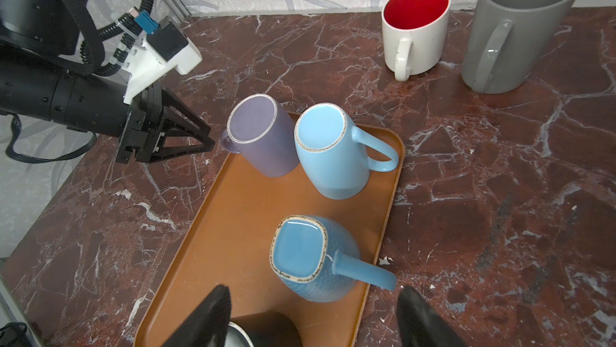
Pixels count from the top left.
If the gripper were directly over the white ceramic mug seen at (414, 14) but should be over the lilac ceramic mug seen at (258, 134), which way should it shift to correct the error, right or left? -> left
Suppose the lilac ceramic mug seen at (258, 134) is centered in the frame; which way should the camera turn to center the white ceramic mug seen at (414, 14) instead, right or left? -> right
